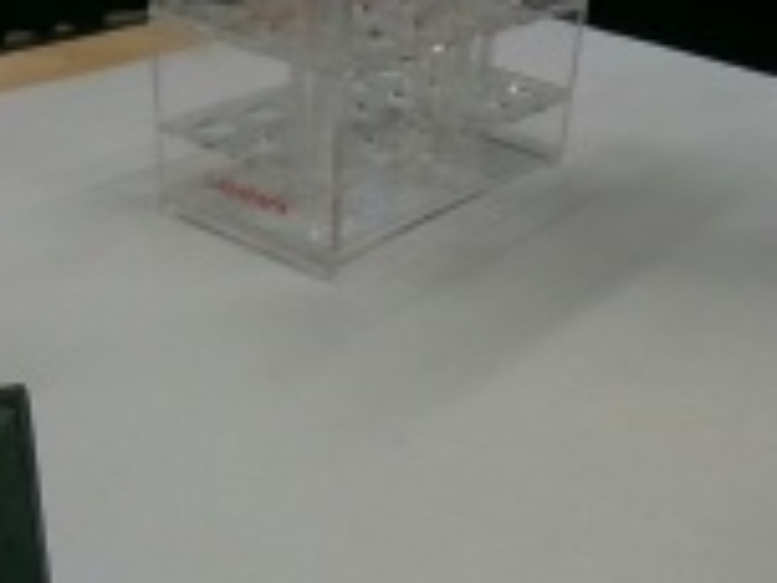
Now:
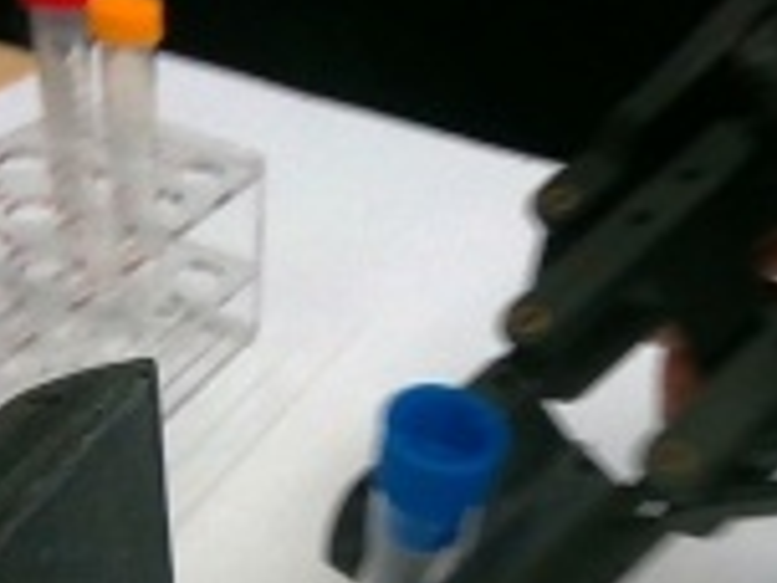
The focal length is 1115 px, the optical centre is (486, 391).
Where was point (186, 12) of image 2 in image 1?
hidden
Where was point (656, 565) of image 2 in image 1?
out of view
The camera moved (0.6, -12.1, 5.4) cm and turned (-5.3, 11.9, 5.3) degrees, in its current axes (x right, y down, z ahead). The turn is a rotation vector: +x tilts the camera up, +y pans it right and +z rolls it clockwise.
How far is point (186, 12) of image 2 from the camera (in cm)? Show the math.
In image 1: hidden, so can't triangulate
Depth by eye ~ 126.5 cm
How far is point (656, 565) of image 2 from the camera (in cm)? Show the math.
In image 1: out of view, so can't triangulate
Depth by eye ~ 34.4 cm
